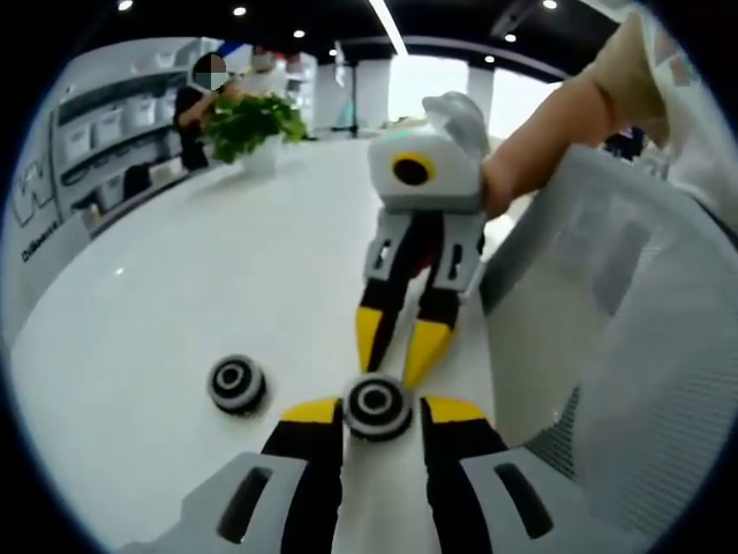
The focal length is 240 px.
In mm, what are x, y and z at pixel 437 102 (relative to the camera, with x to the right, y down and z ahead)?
(40, -120, 126)

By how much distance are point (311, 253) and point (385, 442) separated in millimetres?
228

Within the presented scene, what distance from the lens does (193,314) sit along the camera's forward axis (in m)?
0.201

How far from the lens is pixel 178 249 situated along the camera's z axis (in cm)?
31.1

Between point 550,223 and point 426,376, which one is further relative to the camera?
point 550,223

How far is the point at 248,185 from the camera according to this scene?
1.947ft

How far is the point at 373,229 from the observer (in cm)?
34.4

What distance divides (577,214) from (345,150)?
3.584 ft

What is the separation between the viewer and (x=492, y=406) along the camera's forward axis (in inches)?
5.62

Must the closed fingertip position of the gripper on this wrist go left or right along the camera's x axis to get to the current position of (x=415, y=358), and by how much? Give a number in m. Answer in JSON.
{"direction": "right", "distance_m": 0.020}

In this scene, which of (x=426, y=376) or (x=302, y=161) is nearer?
(x=426, y=376)

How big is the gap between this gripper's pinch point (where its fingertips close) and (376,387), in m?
0.022

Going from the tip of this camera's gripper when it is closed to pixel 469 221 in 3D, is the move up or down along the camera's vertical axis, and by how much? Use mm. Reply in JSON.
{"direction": "up", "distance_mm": 103}

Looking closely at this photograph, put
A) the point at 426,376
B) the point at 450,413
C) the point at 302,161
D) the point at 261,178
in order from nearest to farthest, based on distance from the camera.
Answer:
1. the point at 450,413
2. the point at 426,376
3. the point at 261,178
4. the point at 302,161

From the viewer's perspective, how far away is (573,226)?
170 millimetres

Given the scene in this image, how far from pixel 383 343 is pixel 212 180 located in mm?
961

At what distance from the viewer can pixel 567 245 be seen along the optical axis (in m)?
0.177

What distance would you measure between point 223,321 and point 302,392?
112 mm

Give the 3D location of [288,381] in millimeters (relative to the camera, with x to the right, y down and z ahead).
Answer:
(-63, 69, 158)

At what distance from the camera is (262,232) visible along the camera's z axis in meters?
0.340

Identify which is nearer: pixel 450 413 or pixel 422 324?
pixel 450 413

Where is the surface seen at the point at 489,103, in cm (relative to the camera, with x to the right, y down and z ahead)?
(228.4, -369.4, 362.0)

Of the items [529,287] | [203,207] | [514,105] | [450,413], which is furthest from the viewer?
[514,105]

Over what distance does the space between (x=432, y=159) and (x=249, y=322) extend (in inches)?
7.72

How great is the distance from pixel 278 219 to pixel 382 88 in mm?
5229

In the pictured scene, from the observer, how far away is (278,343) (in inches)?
7.25

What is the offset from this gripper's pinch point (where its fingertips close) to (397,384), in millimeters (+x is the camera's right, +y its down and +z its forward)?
(8, 2, 24)
